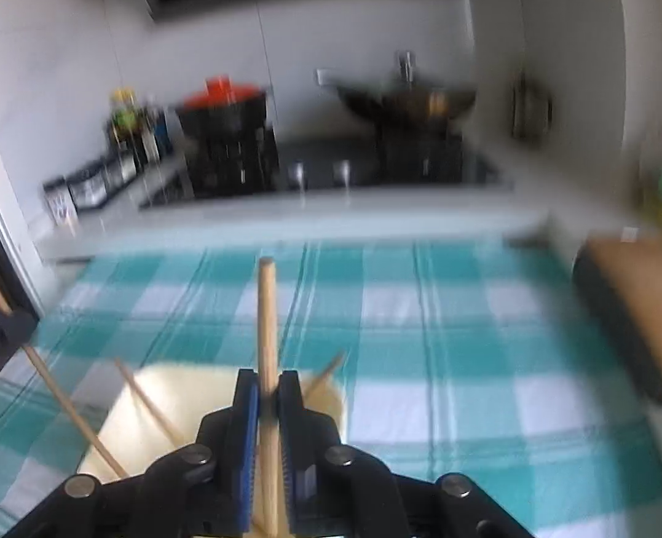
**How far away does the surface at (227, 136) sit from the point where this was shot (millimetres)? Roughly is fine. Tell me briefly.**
Approximately 784 mm.

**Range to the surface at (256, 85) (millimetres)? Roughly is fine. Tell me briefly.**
It's 999 mm away.

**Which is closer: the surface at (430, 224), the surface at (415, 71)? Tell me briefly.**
The surface at (430, 224).

